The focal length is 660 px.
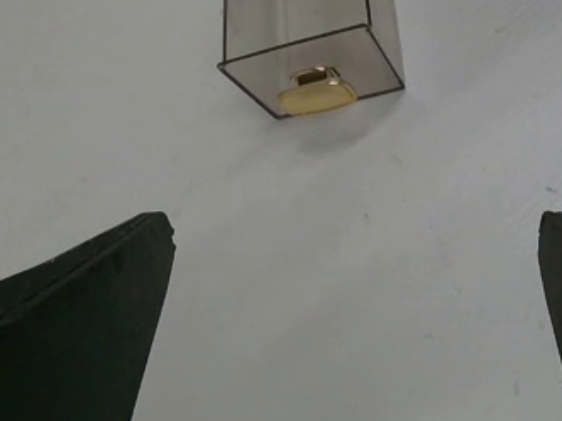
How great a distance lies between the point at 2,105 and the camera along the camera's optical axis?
1.608ft

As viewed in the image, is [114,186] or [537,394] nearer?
[537,394]

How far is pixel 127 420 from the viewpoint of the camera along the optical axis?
0.14 m

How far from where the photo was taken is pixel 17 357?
0.312ft

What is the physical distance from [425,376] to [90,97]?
0.942 ft

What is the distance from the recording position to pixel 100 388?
121 millimetres

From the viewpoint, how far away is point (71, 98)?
0.46 metres

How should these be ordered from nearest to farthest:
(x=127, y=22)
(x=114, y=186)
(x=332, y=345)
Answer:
(x=332, y=345)
(x=114, y=186)
(x=127, y=22)

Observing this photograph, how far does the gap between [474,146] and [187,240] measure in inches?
6.65

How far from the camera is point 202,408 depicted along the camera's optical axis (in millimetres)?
352

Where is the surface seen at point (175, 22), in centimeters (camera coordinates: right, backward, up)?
(-6.9, -44.3, 12.5)

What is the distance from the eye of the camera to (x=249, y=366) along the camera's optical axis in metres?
0.35

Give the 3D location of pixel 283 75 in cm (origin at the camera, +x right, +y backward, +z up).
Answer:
(0.2, -33.8, 6.9)

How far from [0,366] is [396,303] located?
249 mm

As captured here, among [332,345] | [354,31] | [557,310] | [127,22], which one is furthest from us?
[127,22]

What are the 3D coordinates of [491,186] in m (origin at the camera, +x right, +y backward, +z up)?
(0.104, -0.316, 0.011)

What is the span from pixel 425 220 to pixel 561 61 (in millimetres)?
107

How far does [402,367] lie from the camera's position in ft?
1.02

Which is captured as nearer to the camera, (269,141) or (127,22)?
(269,141)

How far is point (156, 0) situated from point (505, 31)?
9.52 inches

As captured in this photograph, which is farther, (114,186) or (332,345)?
(114,186)

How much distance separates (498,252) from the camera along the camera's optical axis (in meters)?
0.31

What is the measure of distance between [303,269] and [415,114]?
0.10 metres
